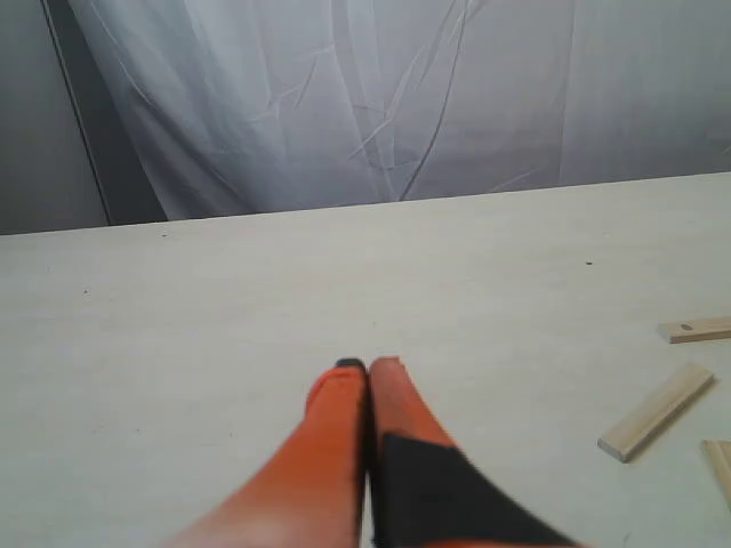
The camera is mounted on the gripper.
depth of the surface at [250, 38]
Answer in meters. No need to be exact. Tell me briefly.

The camera is separated from the surface at [250, 38] by 0.75 meters.

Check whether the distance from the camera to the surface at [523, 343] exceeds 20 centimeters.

yes

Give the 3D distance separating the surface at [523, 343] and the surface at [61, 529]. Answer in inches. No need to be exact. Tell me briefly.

The distance of the surface at [523, 343] from the surface at [61, 529] is about 13 inches.

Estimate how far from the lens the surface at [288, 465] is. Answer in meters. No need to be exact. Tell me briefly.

The surface at [288, 465] sits 0.08 meters from the camera.

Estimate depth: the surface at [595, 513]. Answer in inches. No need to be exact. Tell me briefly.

Seen from the camera, the surface at [595, 513] lies at a depth of 12 inches.

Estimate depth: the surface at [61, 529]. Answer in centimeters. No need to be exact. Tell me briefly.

Measured from the camera, the surface at [61, 529] is 32 centimeters away.

